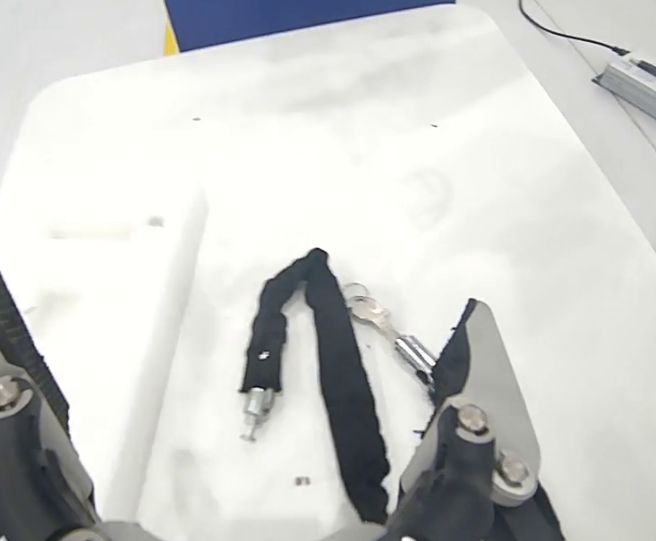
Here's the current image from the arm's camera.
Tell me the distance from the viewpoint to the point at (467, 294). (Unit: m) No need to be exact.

About 0.35 m

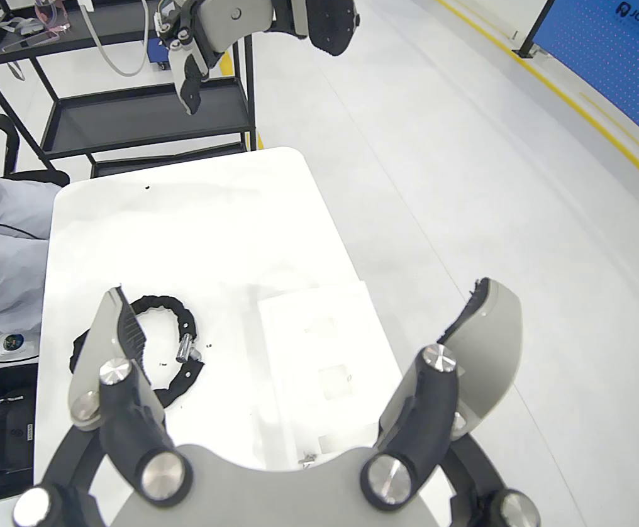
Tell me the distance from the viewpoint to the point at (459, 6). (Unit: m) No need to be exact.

About 3.38 m

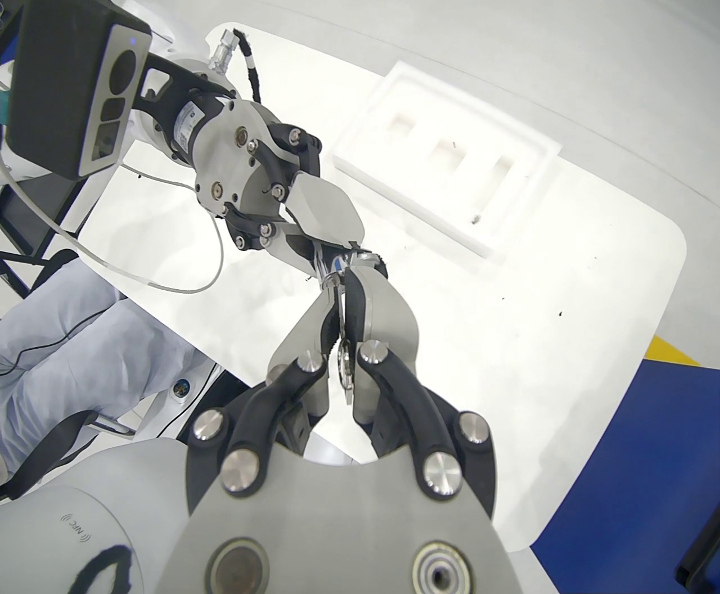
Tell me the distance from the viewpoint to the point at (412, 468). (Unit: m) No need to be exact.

About 0.06 m

